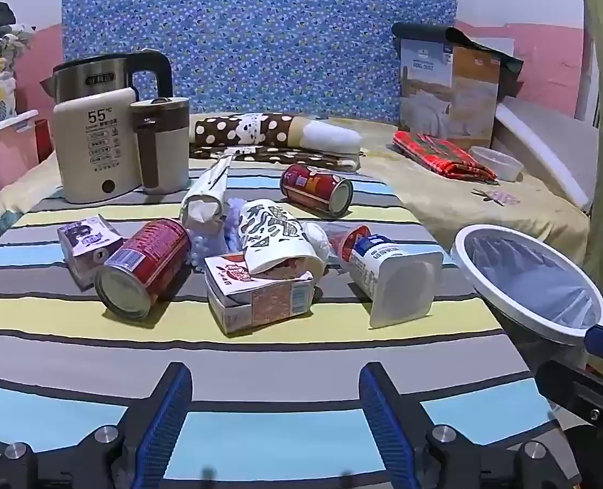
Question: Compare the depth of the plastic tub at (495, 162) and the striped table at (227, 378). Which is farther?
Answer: The plastic tub, I'd say.

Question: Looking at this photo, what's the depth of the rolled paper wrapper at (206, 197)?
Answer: The camera is 28 centimeters from the rolled paper wrapper at (206, 197).

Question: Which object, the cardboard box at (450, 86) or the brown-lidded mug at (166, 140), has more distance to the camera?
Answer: The cardboard box is more distant.

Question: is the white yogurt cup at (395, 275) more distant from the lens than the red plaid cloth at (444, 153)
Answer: No

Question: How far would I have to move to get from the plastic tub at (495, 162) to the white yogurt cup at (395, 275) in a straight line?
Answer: I'd say 114 centimeters.

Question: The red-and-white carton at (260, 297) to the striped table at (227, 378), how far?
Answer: 6 centimeters

